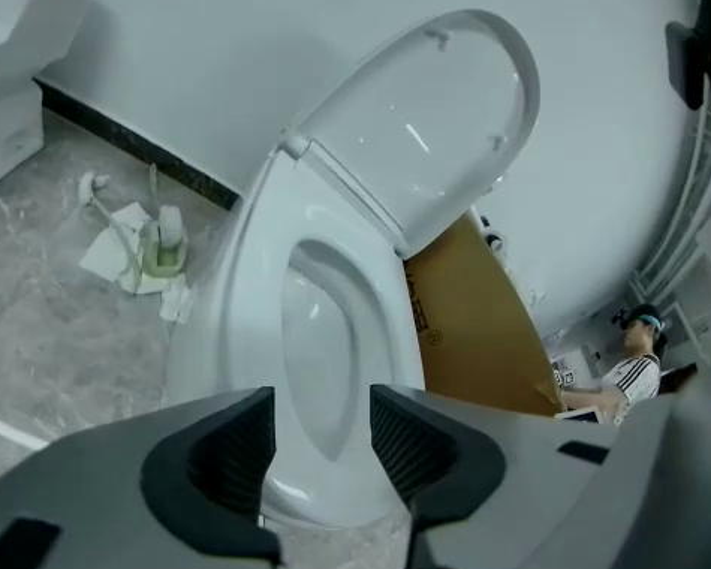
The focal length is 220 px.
**How do the lid @ <437, 105> and point <458, 162> compare, which is closer to the camera?**
the lid @ <437, 105>

**How do point <431, 137> and point <300, 211> compare, which is closer to the camera?**
point <300, 211>

**How do point <150, 207> and point <346, 235> compare, which is closer to the camera?**
point <346, 235>

**How do point <202, 178> and point <310, 190> compare, which is closer to the camera?**
point <310, 190>

**In the actual world, point <300, 211> is how far from the lid @ <437, 105>? (Unit: m)**
0.361 meters

